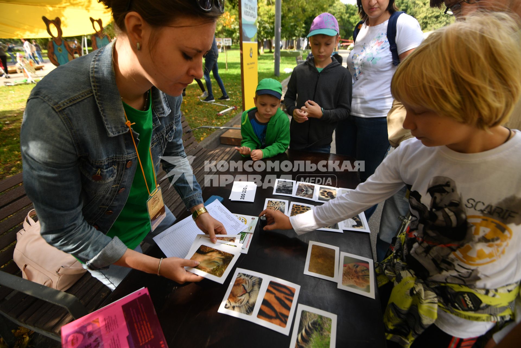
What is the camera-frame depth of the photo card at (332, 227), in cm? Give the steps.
Opposite edges: (317, 229), (343, 231)
True span across the view: about 13.7 cm
Apparent span = sqrt((343 - 317)^2 + (231 - 229)^2) = 26 px
Focal length: about 250 px
Depth = focal length * true span / apparent span = 250 * 13.7 / 26 = 131.7 cm
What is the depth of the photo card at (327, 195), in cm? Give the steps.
Opposite edges: (316, 193), (336, 193)
True span across the view: about 13.7 cm
Apparent span = 336 - 316 = 20 px
Depth = focal length * true span / apparent span = 250 * 13.7 / 20 = 171.2 cm
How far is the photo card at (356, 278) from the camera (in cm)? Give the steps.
Opposite edges: (340, 252), (374, 298)
True span across the view: about 24.5 cm
Apparent span = sqrt((374 - 340)^2 + (298 - 252)^2) = 57 px
Depth = focal length * true span / apparent span = 250 * 24.5 / 57 = 107.5 cm
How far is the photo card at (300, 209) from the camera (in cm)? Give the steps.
Opposite edges: (290, 203), (313, 206)
True span across the view: about 14.2 cm
Apparent span = sqrt((313 - 290)^2 + (206 - 203)^2) = 23 px
Depth = focal length * true span / apparent span = 250 * 14.2 / 23 = 154.3 cm
